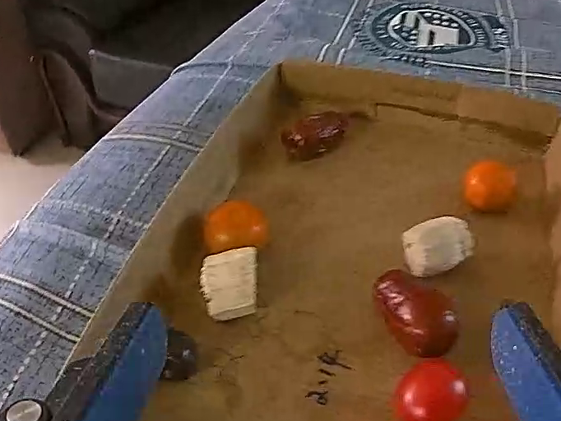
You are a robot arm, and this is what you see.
Reading the picture downward from its upper edge, which comes last, the small orange near (489,183) or the red date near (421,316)?
the red date
If one sentence says the small orange near (489,183) is not left of centre and another says the small orange near (489,183) is not right of centre, which sentence is correct, the second or the first?
the first
If you scatter-plot the objects' pixel coordinates on matplotlib's default y-up axes without inverting them, which of the red date or the small orange near (489,183) is plotted lower?
the small orange
